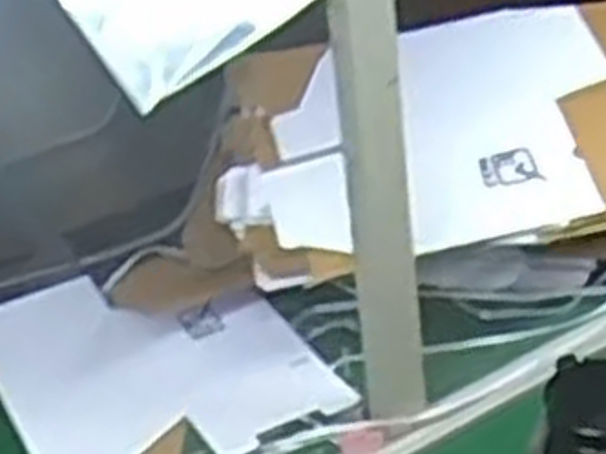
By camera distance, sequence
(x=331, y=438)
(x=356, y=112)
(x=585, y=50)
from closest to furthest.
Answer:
(x=356, y=112)
(x=331, y=438)
(x=585, y=50)

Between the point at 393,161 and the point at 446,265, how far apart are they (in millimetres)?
257

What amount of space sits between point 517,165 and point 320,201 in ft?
0.61

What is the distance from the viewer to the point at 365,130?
1029mm

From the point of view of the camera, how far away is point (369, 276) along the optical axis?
1.11m

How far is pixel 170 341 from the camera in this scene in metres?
1.32

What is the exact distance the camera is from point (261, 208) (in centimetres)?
121.1

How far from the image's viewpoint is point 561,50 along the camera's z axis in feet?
4.25

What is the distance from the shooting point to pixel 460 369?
48.51 inches

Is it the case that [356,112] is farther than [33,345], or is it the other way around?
[33,345]

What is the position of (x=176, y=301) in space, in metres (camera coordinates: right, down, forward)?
(-0.128, 0.076, 1.337)

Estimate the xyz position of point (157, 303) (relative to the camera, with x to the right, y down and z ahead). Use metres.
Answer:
(-0.148, 0.078, 1.354)

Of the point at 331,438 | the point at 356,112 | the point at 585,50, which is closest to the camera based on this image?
the point at 356,112

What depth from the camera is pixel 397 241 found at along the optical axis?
1099 millimetres

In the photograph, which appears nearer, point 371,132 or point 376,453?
point 371,132

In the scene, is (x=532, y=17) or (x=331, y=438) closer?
(x=331, y=438)

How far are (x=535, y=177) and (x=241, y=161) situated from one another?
0.930 ft

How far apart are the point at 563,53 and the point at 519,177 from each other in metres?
0.17

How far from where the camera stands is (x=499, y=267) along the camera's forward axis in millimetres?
1283

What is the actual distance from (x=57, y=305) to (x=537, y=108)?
0.52 metres

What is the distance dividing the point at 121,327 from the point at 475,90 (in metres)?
0.42

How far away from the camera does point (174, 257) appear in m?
1.36

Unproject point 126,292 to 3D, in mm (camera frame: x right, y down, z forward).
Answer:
(-184, 69, 1382)
